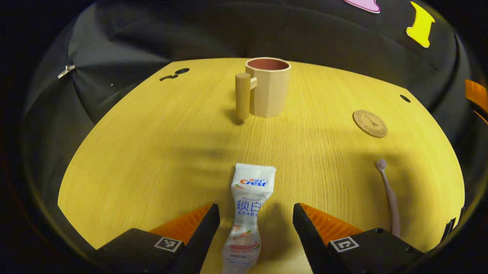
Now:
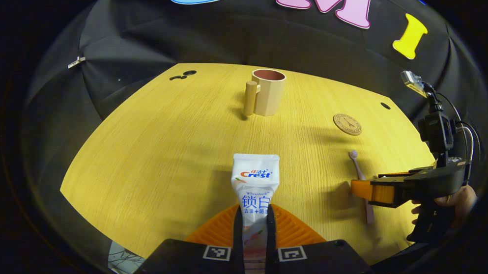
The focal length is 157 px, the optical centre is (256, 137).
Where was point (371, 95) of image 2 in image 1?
[389, 87]
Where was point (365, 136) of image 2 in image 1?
[392, 138]
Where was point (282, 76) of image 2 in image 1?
[285, 65]
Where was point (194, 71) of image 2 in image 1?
[187, 69]
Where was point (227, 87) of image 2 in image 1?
[221, 84]
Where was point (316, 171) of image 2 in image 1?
[335, 192]
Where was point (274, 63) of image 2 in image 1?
[277, 53]
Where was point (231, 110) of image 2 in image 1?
[224, 112]
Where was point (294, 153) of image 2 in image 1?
[305, 169]
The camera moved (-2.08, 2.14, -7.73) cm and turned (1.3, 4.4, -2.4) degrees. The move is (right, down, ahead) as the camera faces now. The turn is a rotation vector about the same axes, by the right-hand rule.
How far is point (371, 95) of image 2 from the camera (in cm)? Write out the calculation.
Same point in image 1: (389, 87)
Lens distortion: too large to triangulate
Depth by eye ~ 53.8 cm
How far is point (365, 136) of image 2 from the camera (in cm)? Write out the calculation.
Same point in image 1: (392, 138)
Lens distortion: too large to triangulate
Depth by eye ~ 33.9 cm
